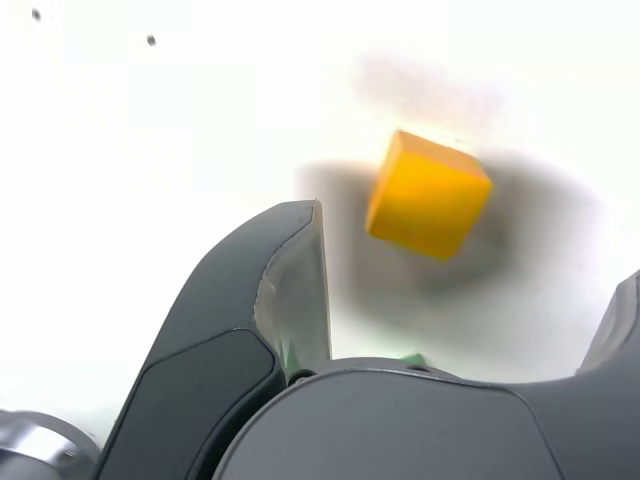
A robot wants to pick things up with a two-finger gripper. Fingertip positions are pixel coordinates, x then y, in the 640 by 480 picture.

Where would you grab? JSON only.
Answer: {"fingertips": [[377, 252], [458, 98]]}

